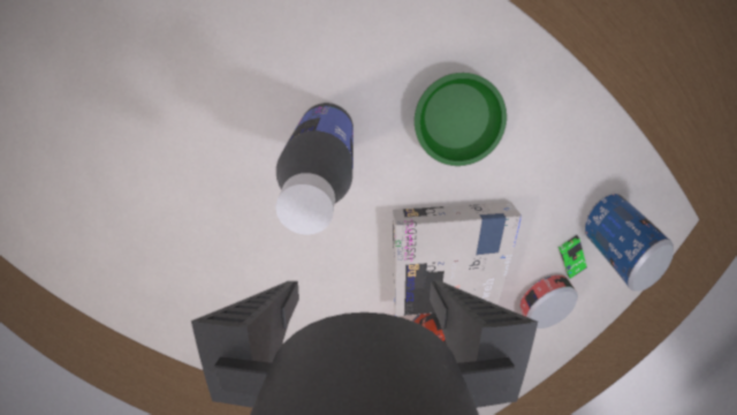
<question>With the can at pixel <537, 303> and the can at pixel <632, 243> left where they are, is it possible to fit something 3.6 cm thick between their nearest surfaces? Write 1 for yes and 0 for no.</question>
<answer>1</answer>
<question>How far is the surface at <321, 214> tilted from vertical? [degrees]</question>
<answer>90 deg</answer>
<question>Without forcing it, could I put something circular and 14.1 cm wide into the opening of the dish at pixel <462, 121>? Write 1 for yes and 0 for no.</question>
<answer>0</answer>
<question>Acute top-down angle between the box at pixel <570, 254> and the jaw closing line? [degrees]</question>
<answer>53 deg</answer>
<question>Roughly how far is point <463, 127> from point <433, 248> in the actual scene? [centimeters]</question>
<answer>12.3 cm</answer>
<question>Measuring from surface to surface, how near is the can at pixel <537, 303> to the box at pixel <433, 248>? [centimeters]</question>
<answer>5.7 cm</answer>
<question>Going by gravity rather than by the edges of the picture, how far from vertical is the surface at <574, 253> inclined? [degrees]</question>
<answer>90 deg</answer>
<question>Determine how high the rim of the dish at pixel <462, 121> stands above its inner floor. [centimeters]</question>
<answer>1.5 cm</answer>
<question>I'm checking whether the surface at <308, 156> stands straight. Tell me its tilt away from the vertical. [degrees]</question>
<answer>23 deg</answer>
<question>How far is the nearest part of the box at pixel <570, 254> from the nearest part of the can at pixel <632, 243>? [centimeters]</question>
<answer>1.1 cm</answer>
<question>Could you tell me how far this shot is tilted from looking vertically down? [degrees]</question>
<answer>31 deg</answer>
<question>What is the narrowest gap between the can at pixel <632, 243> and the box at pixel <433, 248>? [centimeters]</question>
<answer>11.8 cm</answer>
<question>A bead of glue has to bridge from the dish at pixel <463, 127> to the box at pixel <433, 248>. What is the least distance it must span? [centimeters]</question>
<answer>5.2 cm</answer>
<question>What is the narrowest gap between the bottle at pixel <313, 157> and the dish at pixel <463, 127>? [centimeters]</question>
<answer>5.2 cm</answer>
